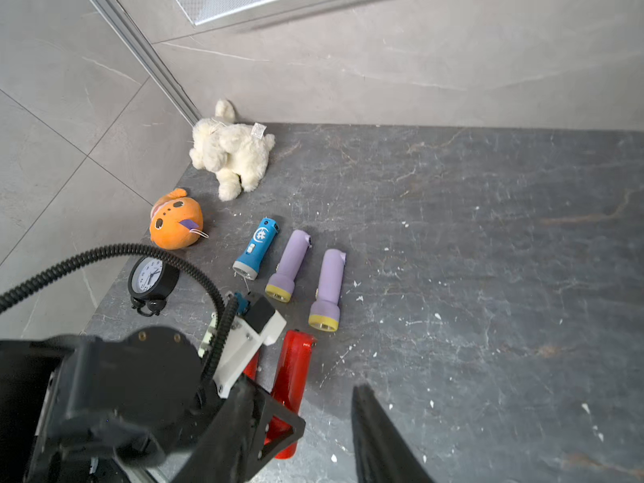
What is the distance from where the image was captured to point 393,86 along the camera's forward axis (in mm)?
508

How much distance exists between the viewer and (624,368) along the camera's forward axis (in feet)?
1.038

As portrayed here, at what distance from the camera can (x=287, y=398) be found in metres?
0.296

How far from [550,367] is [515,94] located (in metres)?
0.370

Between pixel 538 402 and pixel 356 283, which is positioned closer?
pixel 538 402

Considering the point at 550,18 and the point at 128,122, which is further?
the point at 128,122

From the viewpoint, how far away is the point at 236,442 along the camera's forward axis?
7.3 cm

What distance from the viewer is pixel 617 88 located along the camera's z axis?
39.5cm

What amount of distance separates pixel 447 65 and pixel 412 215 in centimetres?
22.7

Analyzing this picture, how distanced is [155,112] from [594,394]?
1.000 m

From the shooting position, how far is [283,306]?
0.472 meters

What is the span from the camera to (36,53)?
507 millimetres

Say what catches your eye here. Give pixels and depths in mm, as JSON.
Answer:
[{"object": "table", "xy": [517, 250], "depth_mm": 399}, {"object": "toy dog", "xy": [230, 151], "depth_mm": 563}]

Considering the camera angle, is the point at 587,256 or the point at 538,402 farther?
the point at 587,256

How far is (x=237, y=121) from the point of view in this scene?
78.1 centimetres

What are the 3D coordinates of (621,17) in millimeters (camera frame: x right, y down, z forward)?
(344, -241, 338)

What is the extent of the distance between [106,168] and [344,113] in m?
0.605

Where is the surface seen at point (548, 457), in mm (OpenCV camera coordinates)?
(237, 212, 302)
